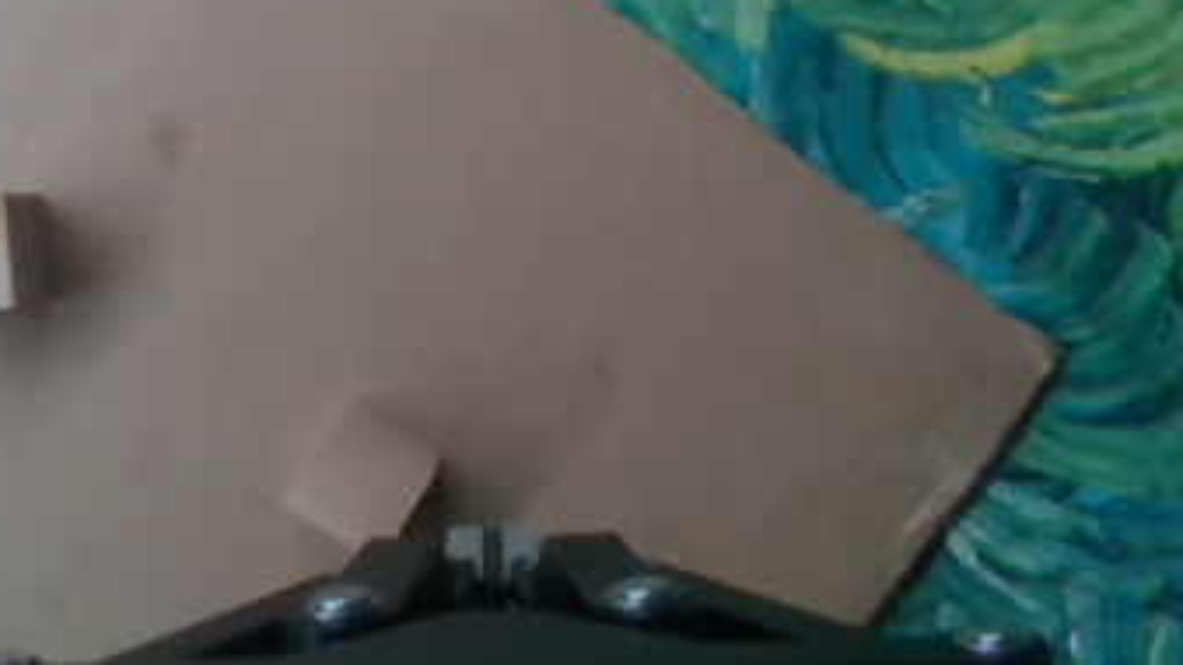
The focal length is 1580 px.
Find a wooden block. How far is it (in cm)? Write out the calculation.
Location: (365, 470)
Opposite edges: (329, 529), (397, 432)
Span in the image = sqrt((397 - 329)**2 + (529 - 432)**2) = 118 px
Actual span ~ 3.0 cm
Distance = focal length * actual span / span in the image = 1580 * 3.0 / 118 = 40.2 cm
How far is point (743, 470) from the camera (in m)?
0.444
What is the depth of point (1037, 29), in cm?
45.7
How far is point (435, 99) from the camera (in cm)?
44.7
